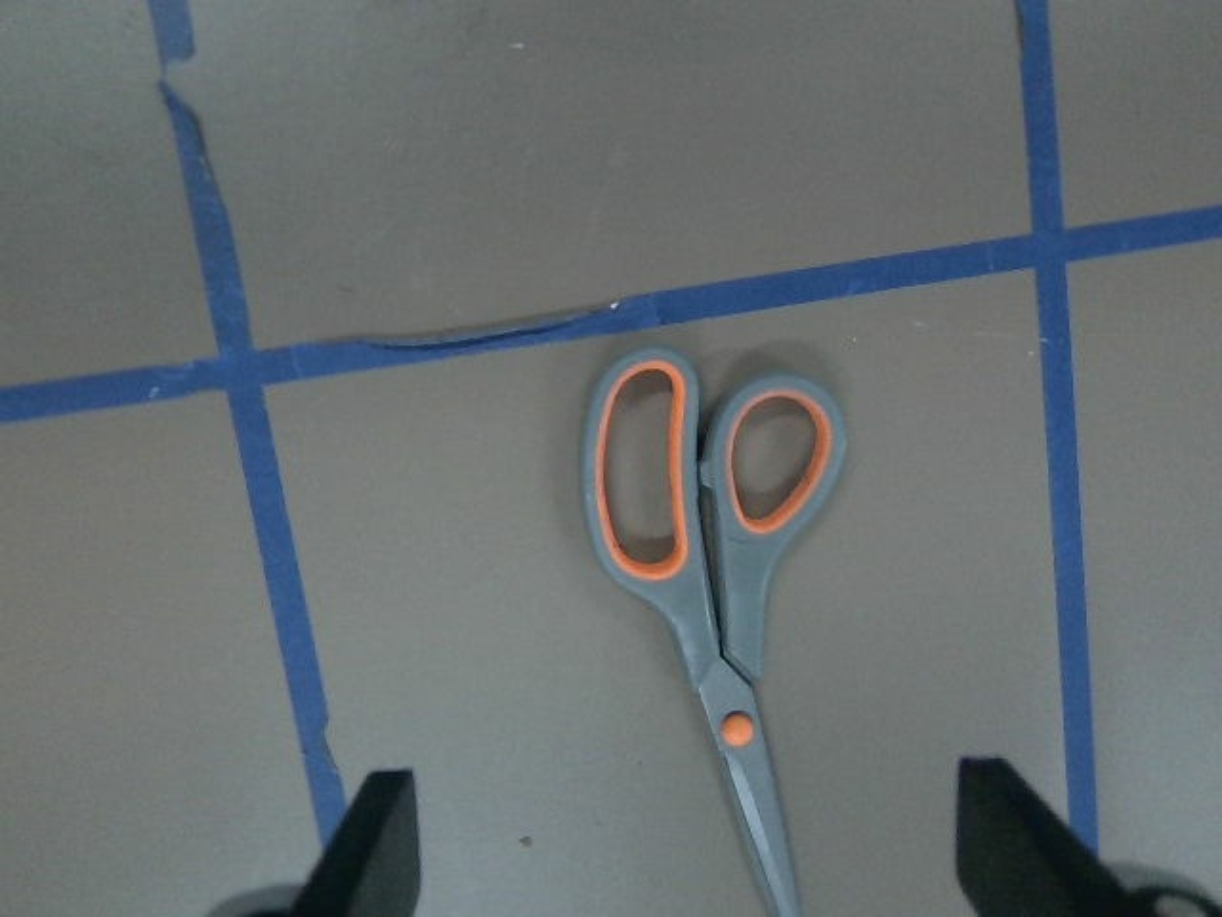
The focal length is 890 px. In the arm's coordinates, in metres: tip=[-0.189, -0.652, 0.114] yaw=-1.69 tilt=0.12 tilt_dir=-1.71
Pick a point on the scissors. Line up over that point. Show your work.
Scissors: pixel (715, 612)
Going straight down, the gripper lands at: (613, 613)
Gap right in the picture ≈ 0.030 m
Gap up in the picture ≈ 0.001 m
Picture right, in the arm's axes = (cos(yaw), sin(yaw)) = (cos(-1.69), sin(-1.69)) = (-0.119, -0.993)
Picture up, in the arm's axes = (-sin(yaw), cos(yaw)) = (0.993, -0.119)
Move = gap right × picture right + gap up × picture up = 0.030 × (-0.119, -0.993) + 0.001 × (0.993, -0.119) = (-0.003, -0.030) m
Target = tip + move = (-0.189, -0.652) + (-0.003, -0.030) = (-0.192, -0.682) m
Distance to move = √((-0.003)² + (-0.030)²) = 0.030 m
Already lined up (within 0.02 m)? 0.030 ≥ 0.02, so no
